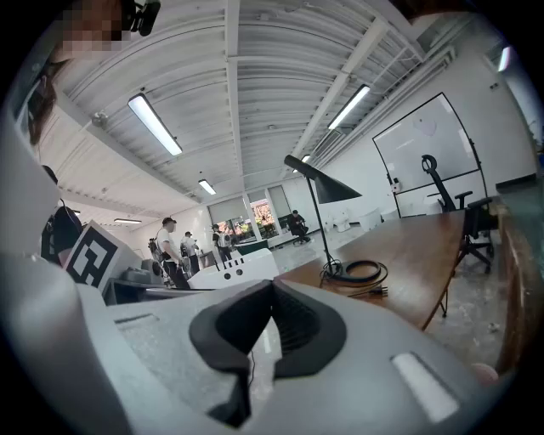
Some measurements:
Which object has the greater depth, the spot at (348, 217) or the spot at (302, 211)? the spot at (302, 211)
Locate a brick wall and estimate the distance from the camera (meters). brick wall not visible
